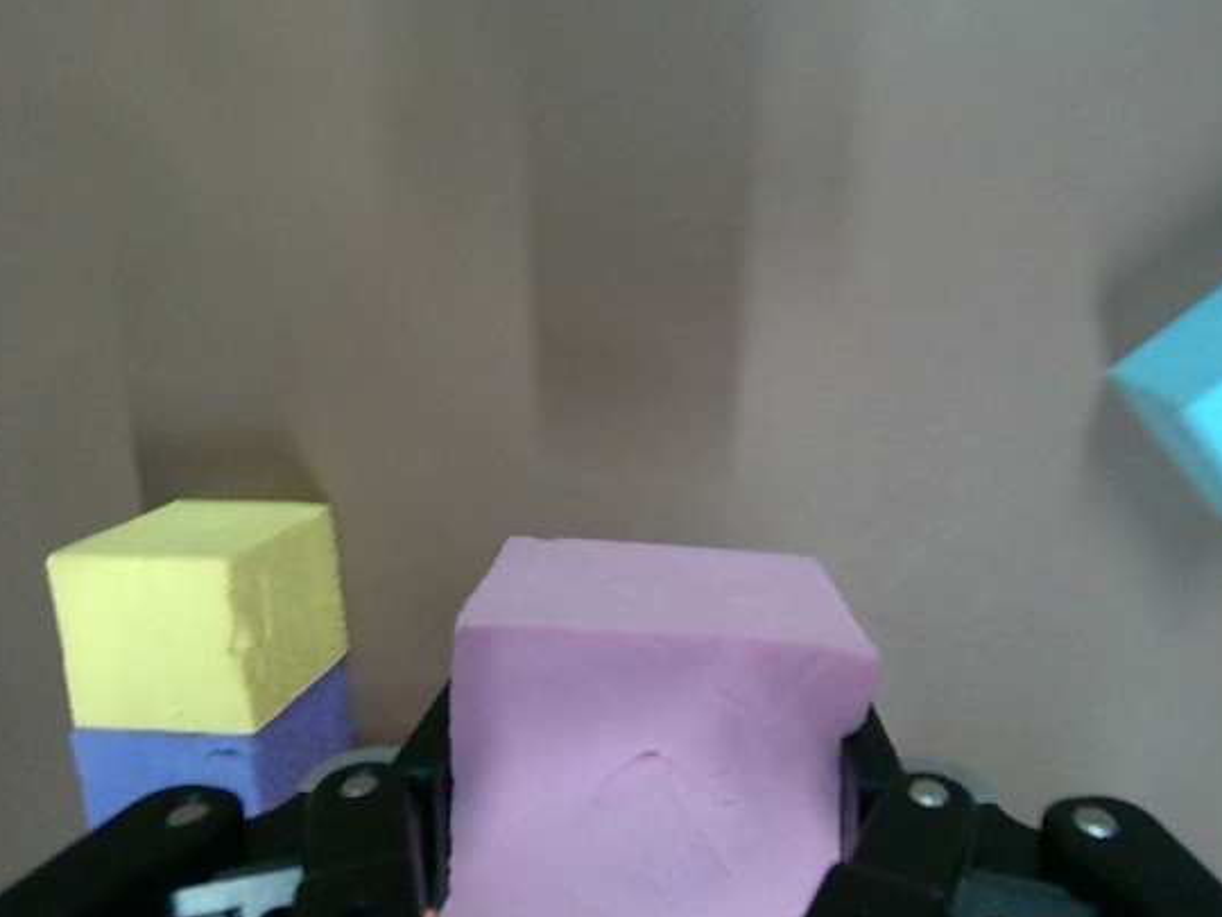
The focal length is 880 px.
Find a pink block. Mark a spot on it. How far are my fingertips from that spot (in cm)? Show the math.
Where the fingertips would meet: at (660, 735), depth: about 16.4 cm
Pink block: at (659, 698), depth: about 12.1 cm
Ahead = object depth - fingertip depth = 12.1 - 16.4 = -4.3 cm
Right of the fingertips: about 0.3 cm
Down from the fingertips: about -2.1 cm
Distance = sqrt(ahead^2 + right^2 + down^2) = sqrt((-4.3)^2 + 0.3^2 + (-2.1)^2) = 4.8 cm
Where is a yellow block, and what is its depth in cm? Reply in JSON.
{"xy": [198, 610], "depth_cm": 26.6}
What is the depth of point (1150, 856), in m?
0.10
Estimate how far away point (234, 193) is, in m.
0.30
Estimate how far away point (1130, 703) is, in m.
0.30
